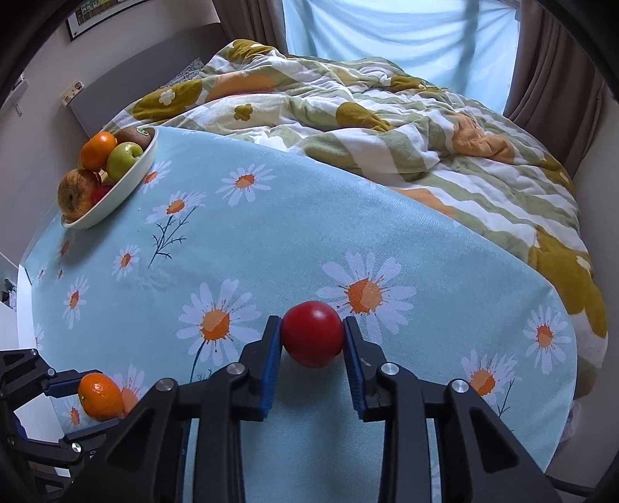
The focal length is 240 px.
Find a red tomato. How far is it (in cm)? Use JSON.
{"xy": [312, 329], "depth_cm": 10.5}
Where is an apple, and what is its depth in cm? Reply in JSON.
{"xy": [125, 154], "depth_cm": 20.1}
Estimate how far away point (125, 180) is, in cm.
19.8
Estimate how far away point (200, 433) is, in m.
0.05
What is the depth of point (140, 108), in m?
0.64
